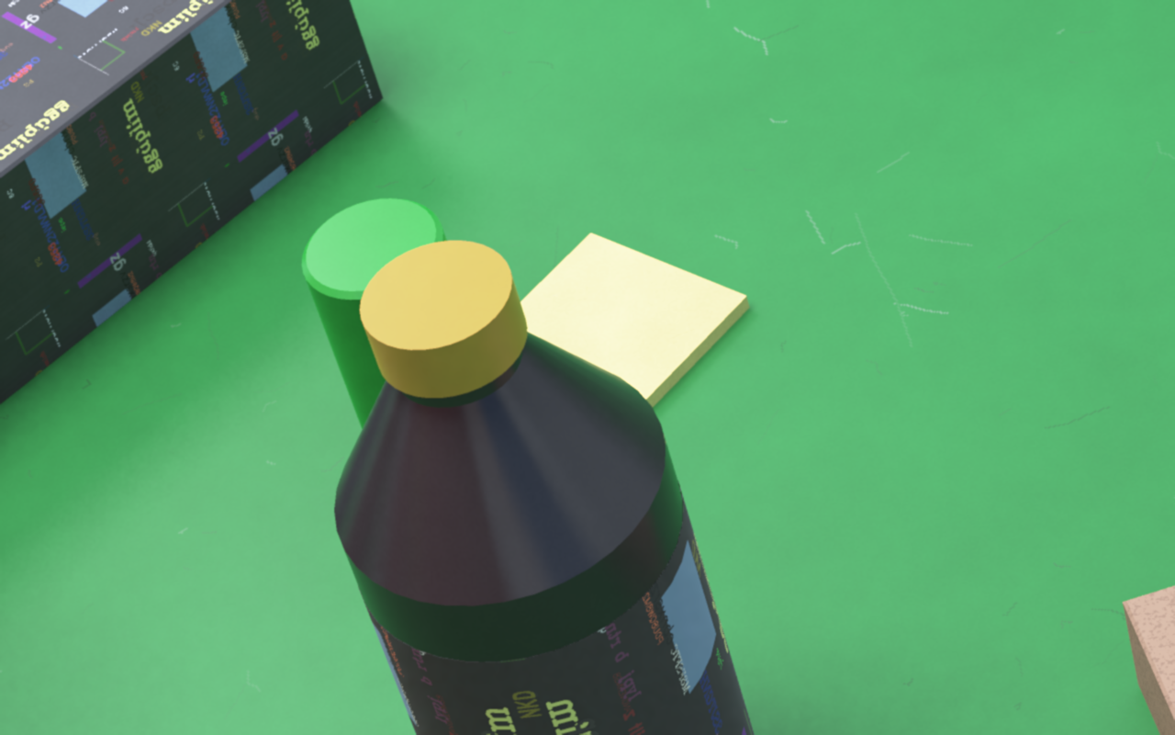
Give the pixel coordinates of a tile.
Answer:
(631, 314)

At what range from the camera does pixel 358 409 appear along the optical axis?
0.929 metres

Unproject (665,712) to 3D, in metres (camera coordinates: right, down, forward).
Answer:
(0.016, 0.070, 0.772)

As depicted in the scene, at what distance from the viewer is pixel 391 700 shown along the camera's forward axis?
0.885m

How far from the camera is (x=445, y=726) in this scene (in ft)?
2.531

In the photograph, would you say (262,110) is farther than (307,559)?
Yes

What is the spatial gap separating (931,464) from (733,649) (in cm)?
6.9

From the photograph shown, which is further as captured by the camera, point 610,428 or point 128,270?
point 128,270

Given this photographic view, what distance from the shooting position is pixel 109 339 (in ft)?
3.282

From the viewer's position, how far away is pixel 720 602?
88.4 cm

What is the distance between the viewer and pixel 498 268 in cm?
72.8

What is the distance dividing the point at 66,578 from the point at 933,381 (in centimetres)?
21.9

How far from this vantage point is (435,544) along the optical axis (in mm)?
737

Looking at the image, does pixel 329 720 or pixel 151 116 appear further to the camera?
pixel 151 116

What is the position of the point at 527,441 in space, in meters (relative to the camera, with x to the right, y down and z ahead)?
(-0.012, 0.014, 0.732)

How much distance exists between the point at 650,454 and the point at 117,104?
0.910 ft

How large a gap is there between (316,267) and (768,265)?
0.413ft

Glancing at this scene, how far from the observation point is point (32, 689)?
36.00 inches
